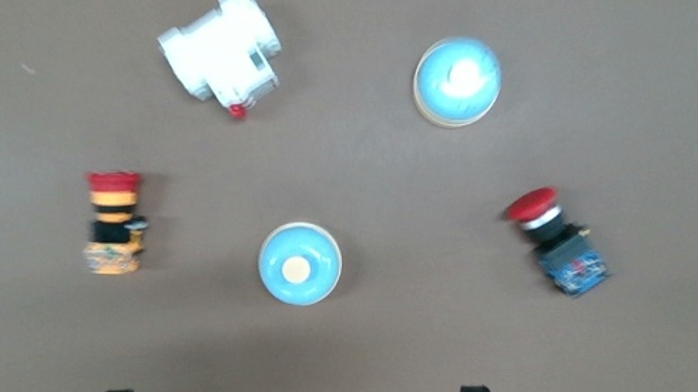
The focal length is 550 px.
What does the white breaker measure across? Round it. 3 in
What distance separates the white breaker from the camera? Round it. It's roughly 16 in from the lens.
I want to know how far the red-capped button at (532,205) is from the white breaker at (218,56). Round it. It comes to 10 in.
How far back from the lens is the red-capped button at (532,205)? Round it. Maybe 16 in.
